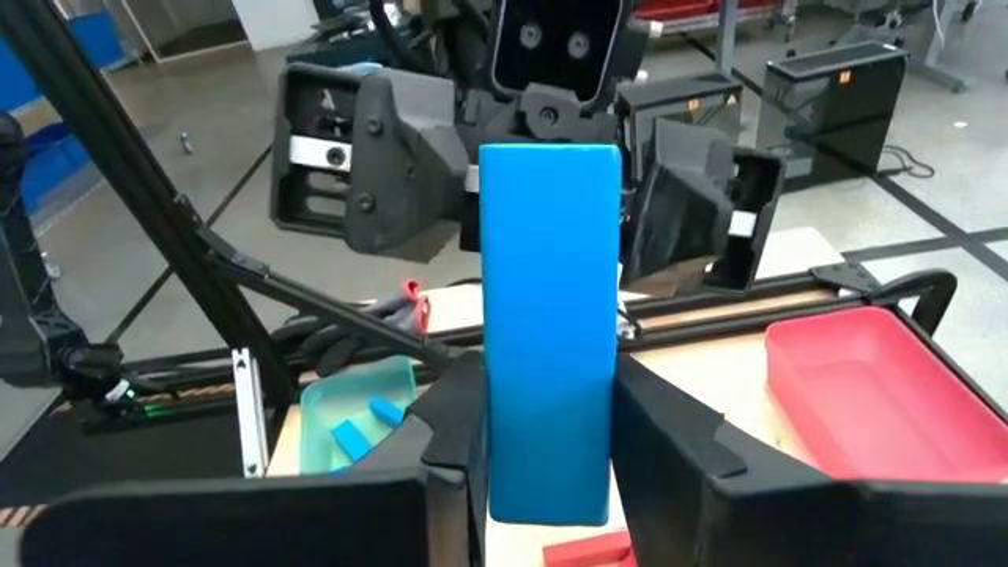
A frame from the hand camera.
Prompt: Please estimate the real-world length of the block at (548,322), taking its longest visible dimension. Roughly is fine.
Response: Approximately 0.07 metres.

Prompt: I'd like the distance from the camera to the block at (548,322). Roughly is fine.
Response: Approximately 0.09 metres.

